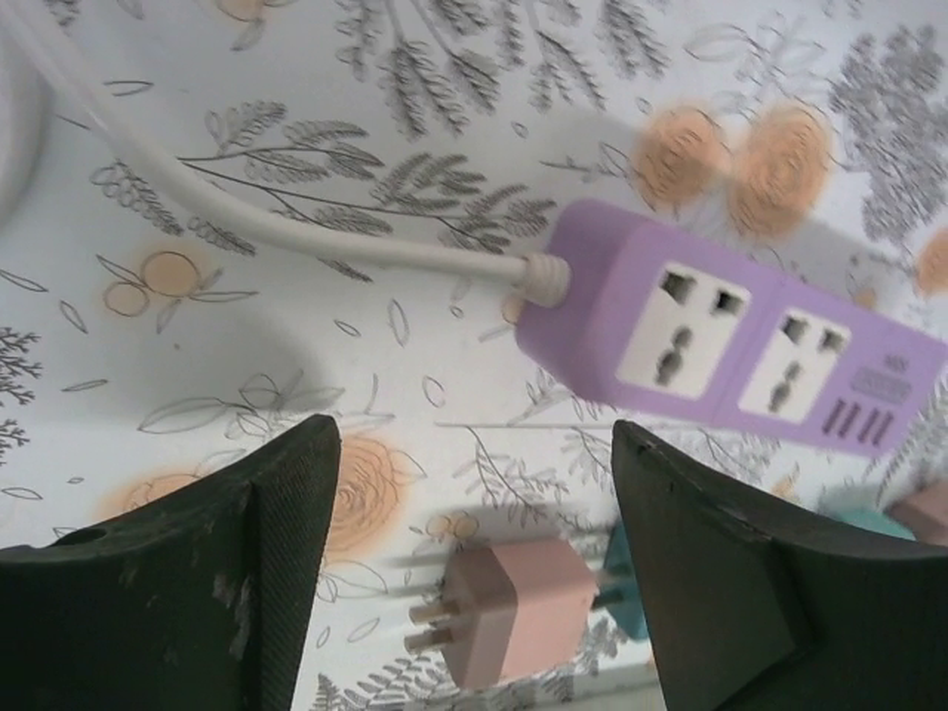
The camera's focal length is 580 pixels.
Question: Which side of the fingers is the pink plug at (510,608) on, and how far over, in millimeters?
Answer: Around 12 mm right.

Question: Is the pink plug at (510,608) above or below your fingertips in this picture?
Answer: In the picture, the pink plug at (510,608) is below the fingertips.

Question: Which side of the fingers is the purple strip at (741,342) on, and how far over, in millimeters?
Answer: Around 76 mm right.

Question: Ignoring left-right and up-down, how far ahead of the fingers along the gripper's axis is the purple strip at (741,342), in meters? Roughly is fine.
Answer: 0.03 m in the pointing direction.

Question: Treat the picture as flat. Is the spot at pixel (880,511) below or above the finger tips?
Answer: In the picture, the spot at pixel (880,511) is below the finger tips.

